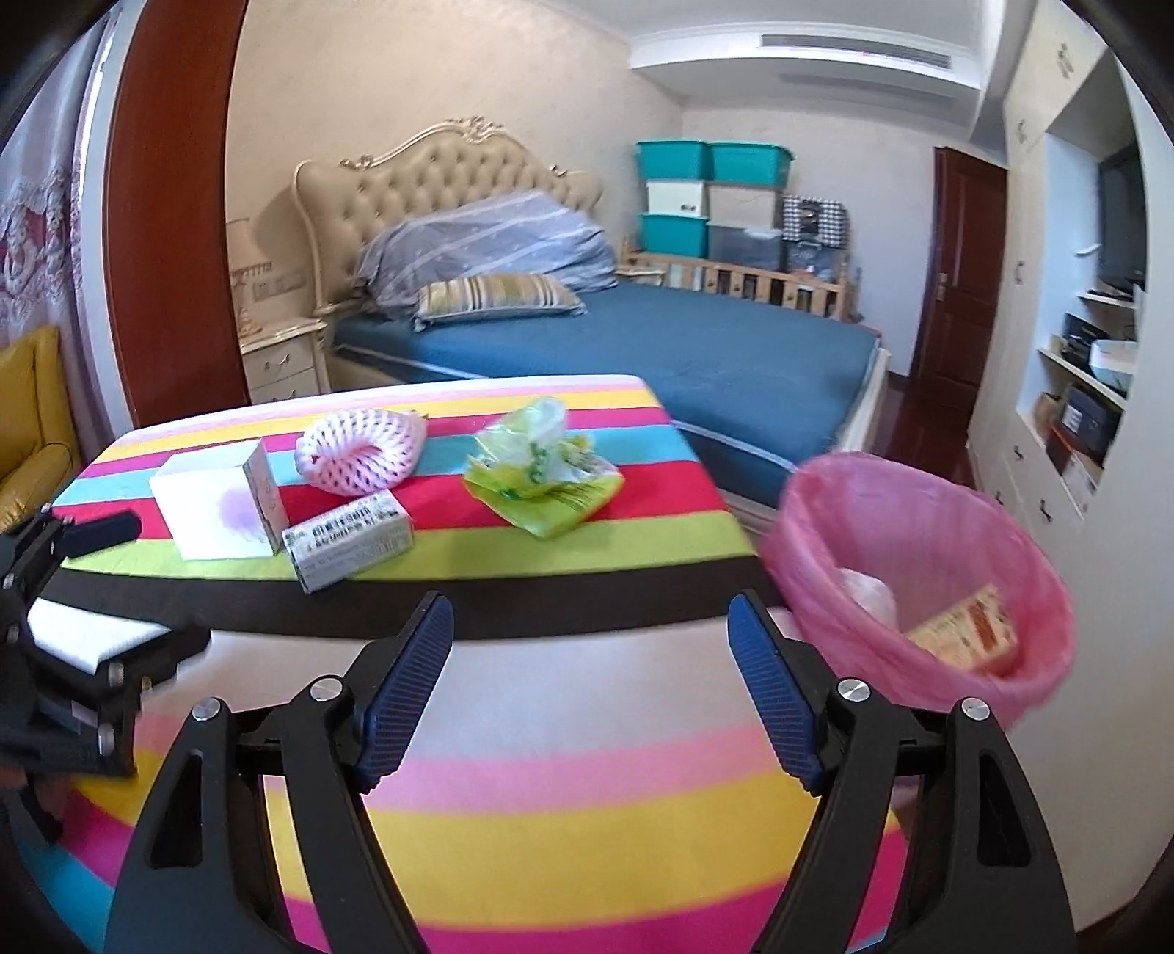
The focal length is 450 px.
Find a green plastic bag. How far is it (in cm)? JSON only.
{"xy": [540, 478], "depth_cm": 24.8}
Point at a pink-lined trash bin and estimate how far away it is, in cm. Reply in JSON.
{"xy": [899, 525], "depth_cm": 31.6}
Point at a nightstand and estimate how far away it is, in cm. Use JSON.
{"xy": [283, 359], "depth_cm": 138.2}
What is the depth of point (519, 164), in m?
2.127
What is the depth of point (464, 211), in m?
1.671
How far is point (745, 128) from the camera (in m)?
2.895
